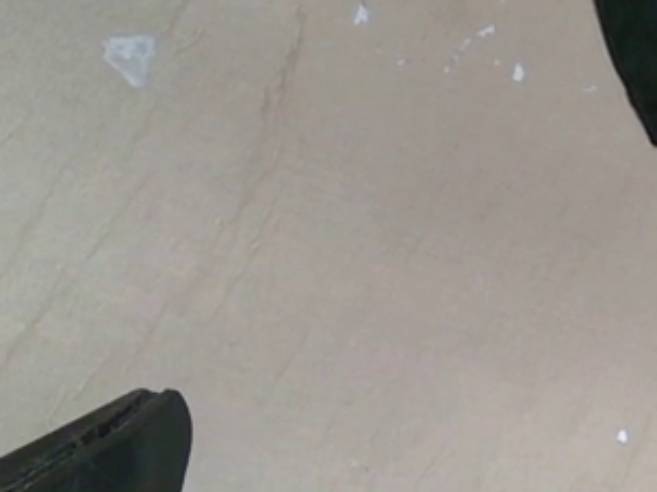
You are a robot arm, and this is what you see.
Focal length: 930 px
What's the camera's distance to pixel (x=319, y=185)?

about 345 millimetres

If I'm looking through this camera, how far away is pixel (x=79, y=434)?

about 126 millimetres

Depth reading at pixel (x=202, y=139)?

about 330 millimetres

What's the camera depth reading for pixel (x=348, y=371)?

about 349 millimetres

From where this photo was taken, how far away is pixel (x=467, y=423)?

about 368 millimetres

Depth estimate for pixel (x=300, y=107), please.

about 342 millimetres

